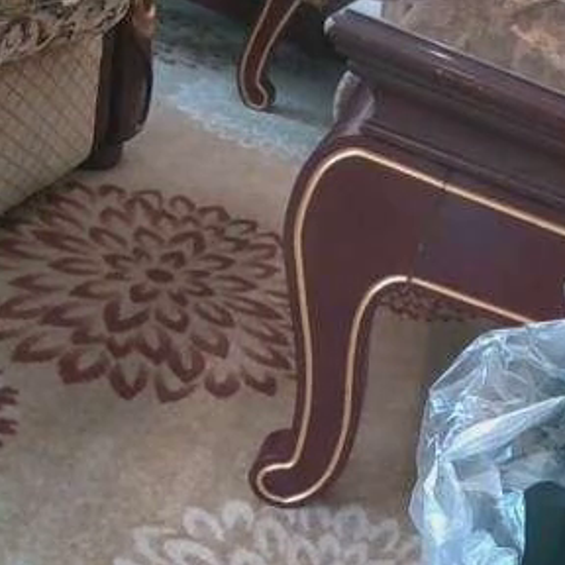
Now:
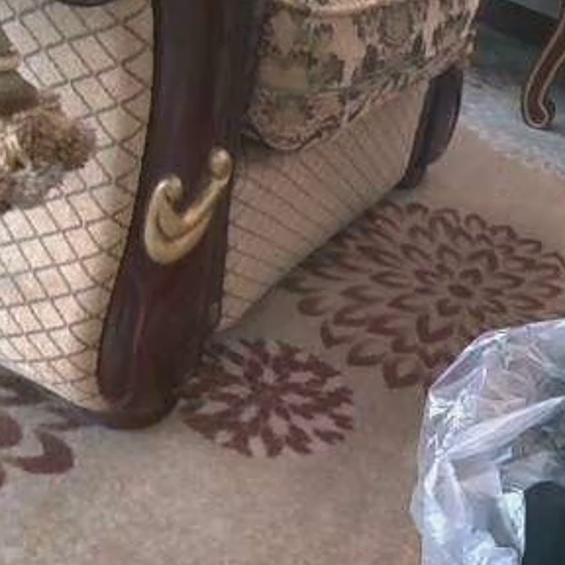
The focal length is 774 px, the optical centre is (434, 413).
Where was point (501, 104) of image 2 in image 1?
[217, 85]
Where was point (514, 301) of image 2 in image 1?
[222, 282]
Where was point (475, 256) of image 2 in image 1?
[179, 238]
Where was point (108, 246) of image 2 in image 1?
out of view
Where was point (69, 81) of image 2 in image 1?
out of view
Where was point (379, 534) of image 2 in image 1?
[42, 548]
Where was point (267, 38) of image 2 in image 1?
out of view
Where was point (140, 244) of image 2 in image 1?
out of view
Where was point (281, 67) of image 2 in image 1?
out of view
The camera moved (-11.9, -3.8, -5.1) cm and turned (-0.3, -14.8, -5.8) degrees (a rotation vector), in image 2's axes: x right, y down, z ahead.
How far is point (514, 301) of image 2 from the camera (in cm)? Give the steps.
Same point in image 1: (222, 282)
Lens distortion: small
Without the rotation = (222, 282) rotated by (0.3, 14.8, 5.8) degrees = (440, 272)
Disparity in x = 440 − 514 = -74 px
Pixels from centre = 440 − 434 = 6 px
Depth = (focal length × move right − pixels from centre × move ahead) ÷ disparity = (774 × (-11.9) − 6 × (-5.1)) ÷ (-74) = (-9210.6 − (-30.6)) ÷ (-74) = -9180 ÷ (-74) = 124.1 cm
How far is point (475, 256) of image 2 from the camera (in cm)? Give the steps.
Same point in image 1: (179, 238)
Lens distortion: small
Without the rotation = (179, 238) rotated by (0.3, 14.8, 5.8) degrees = (405, 228)
Disparity in x = 405 − 475 = -70 px
Pixels from centre = 405 − 434 = -29 px
Depth = (focal length × move right − pixels from centre × move ahead) ÷ disparity = (774 × (-11.9) − (-29) × (-5.1)) ÷ (-70) = (-9210.6 − 147.9) ÷ (-70) = -9358.5 ÷ (-70) = 133.7 cm
